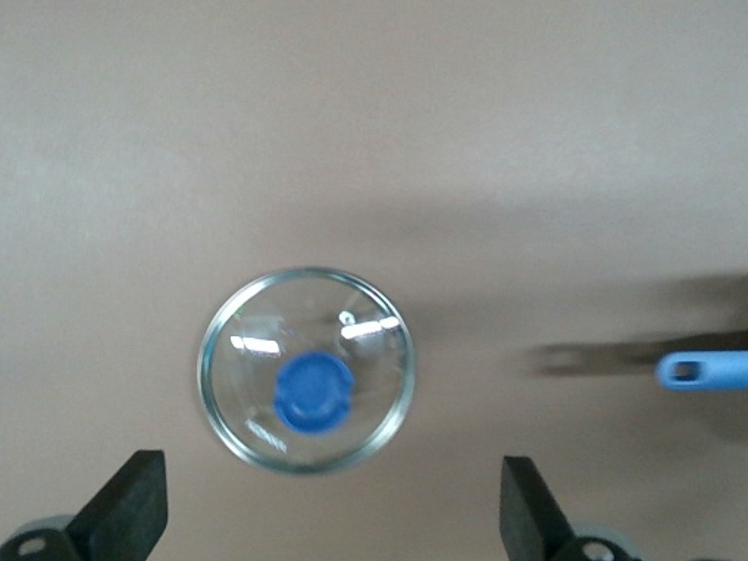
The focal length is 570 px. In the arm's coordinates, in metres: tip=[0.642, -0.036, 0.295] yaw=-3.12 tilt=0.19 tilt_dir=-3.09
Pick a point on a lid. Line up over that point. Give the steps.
Lid: pixel (304, 376)
Spot straight below the gripper: (287, 322)
Error right in the picture ≈ 0.009 m
Error up in the picture ≈ -0.031 m
Picture right, in the arm's axes = (cos(yaw), sin(yaw)) = (cos(-3.12), sin(-3.12)) = (-1.000, -0.022)
Picture up, in the arm's axes = (-sin(yaw), cos(yaw)) = (0.022, -1.000)
Move = error right × picture right + error up × picture up = 0.009 × (-1.000, -0.022) + (-0.031) × (0.022, -1.000) = (-0.010, 0.031) m
New position = tip + move = (0.642, -0.036) + (-0.010, 0.031) = (0.632, -0.005) m
Length of the move = √((-0.010)² + 0.031²) = 0.033 m
Lined up already (within 0.02 m)? 0.033 ≥ 0.02, so no
